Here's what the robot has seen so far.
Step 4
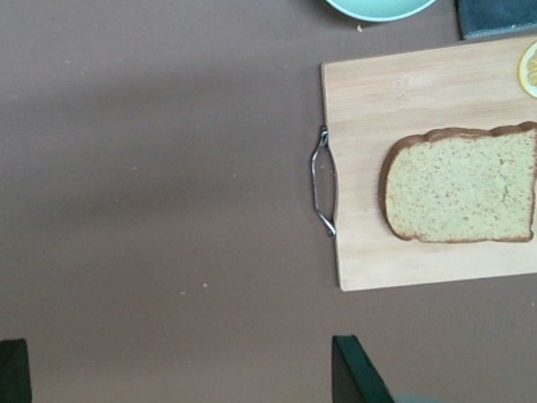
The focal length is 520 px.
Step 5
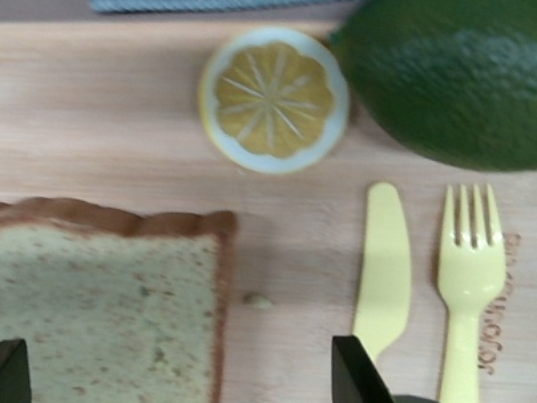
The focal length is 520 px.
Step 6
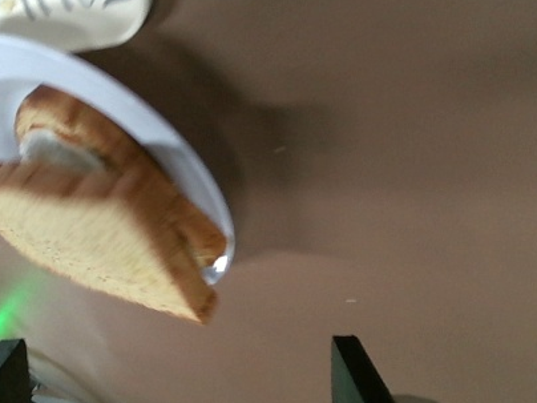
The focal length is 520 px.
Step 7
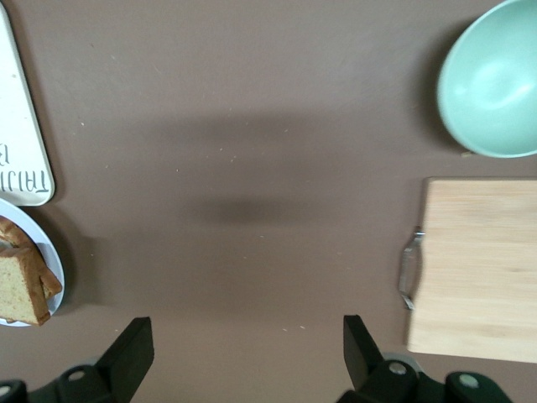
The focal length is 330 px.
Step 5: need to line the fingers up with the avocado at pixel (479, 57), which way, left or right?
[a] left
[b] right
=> [b] right
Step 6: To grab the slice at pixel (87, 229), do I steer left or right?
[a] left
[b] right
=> [a] left
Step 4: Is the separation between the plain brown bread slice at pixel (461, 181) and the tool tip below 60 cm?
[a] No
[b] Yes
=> [b] Yes
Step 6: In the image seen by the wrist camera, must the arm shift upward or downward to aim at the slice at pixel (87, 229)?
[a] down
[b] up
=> [b] up
